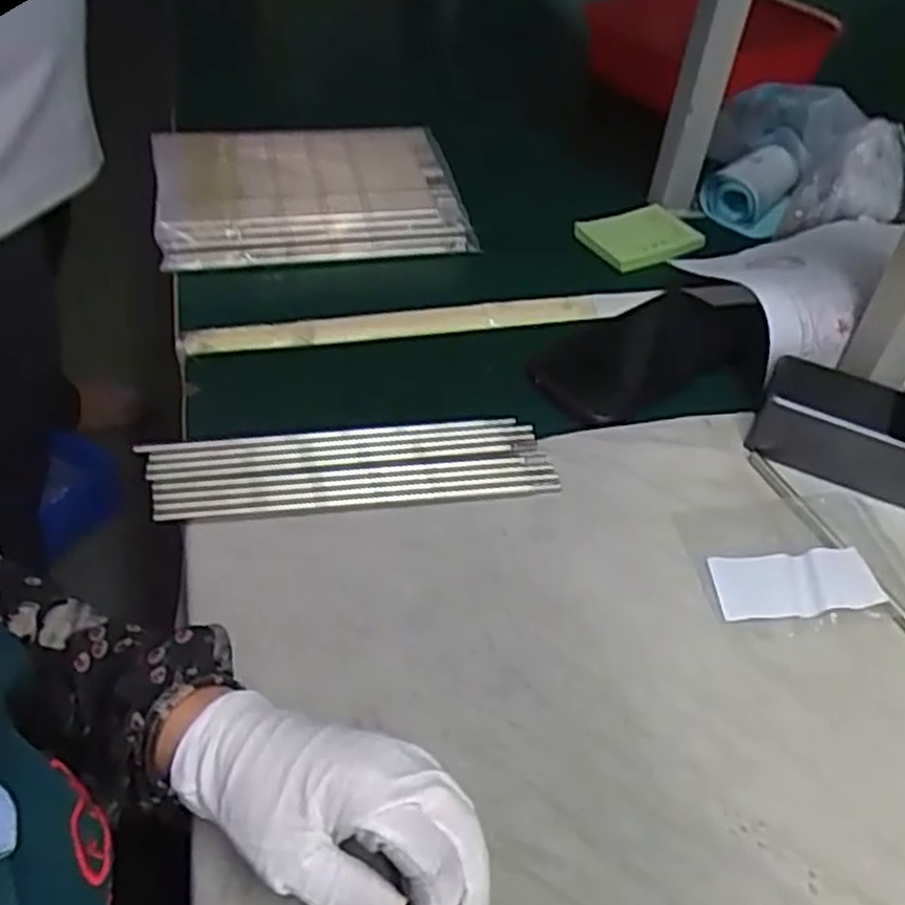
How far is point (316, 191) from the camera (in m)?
0.725
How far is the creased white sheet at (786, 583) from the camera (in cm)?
47.5
